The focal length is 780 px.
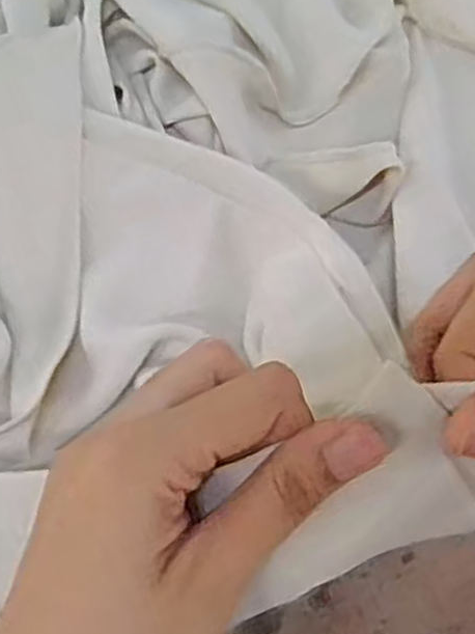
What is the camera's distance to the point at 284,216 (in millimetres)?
375

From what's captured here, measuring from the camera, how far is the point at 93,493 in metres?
0.193

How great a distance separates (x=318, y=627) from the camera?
0.348 m

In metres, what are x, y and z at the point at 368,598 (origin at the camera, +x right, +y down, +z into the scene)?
(0.058, 0.120, 0.352)

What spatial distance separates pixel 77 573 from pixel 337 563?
0.066m

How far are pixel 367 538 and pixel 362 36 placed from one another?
312mm

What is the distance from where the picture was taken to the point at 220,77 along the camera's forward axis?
412 mm

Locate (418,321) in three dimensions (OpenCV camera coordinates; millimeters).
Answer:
(53, 1, 229)

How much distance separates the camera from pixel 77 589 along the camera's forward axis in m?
0.188

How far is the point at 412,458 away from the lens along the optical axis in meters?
0.205

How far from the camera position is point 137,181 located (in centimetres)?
40.0

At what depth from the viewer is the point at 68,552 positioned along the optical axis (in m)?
0.191

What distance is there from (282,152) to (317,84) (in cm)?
5.4

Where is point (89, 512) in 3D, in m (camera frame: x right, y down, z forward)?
(-0.034, 0.044, 0.192)

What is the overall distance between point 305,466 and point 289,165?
9.48 inches

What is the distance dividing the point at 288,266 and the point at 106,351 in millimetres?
95

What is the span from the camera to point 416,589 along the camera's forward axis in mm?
353

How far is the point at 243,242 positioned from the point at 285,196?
31mm
